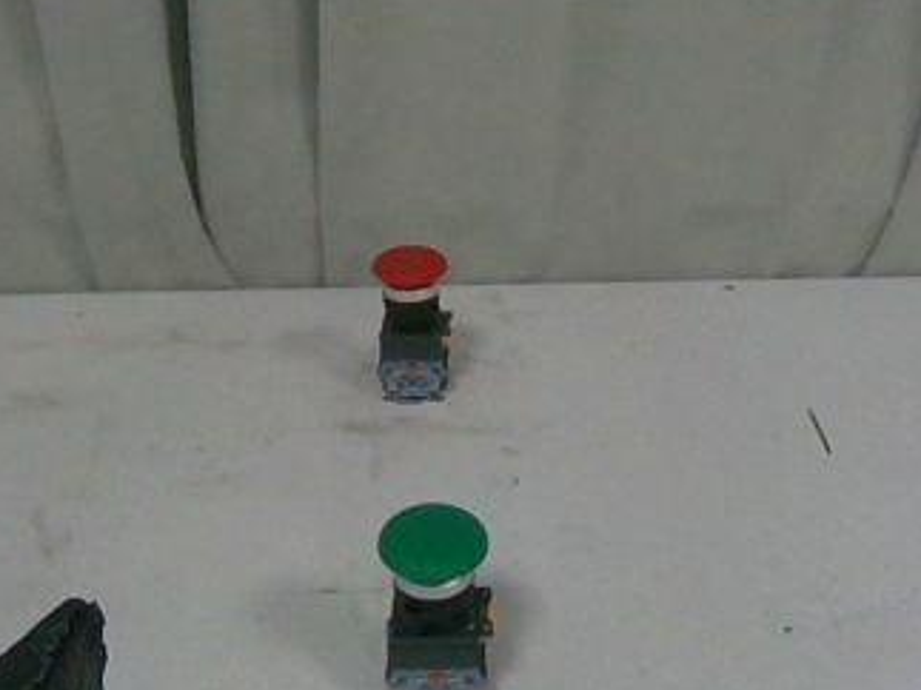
(1) The green-capped button at <431, 543> — how wide is it in reality?
a. 3.6 centimetres
b. 2.0 centimetres
Solution: a.
(2) quick check: the green-capped button at <431, 543> or the red-capped button at <406, 266> closer to cam?
a. the green-capped button
b. the red-capped button
Solution: a.
(3) From the red-capped button at <406, 266>, how far is the green-capped button at <431, 543>?
a. 21.6 centimetres
b. 33.5 centimetres
c. 13.9 centimetres
d. 8.9 centimetres
Solution: a.
